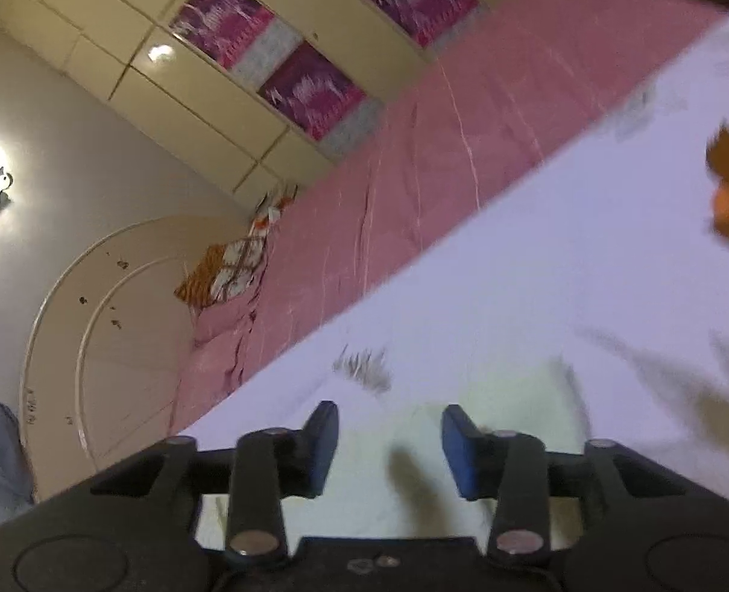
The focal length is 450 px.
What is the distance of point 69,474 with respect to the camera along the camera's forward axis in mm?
1083

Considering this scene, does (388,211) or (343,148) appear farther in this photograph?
(343,148)

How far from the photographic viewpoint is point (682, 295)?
0.14 metres

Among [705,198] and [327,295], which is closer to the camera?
[705,198]

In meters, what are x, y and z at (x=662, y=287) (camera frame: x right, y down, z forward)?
(0.120, -0.004, 0.155)

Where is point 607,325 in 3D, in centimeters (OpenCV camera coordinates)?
(10.0, 1.1, 16.7)

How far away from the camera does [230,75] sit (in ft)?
6.86

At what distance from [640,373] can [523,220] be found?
12.8 cm

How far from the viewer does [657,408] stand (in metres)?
0.13

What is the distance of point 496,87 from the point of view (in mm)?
1019

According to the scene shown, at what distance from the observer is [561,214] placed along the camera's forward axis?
22.6 centimetres

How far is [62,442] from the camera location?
3.680 ft

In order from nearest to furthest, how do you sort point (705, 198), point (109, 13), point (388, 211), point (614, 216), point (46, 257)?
point (705, 198), point (614, 216), point (388, 211), point (46, 257), point (109, 13)

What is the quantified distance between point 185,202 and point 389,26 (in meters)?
1.37

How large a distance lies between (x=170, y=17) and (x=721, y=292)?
2510mm

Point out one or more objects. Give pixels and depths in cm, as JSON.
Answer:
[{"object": "rounded headboard", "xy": [98, 334], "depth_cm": 143.0}]

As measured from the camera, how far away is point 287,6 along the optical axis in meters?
1.87

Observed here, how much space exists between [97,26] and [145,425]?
2.07 metres
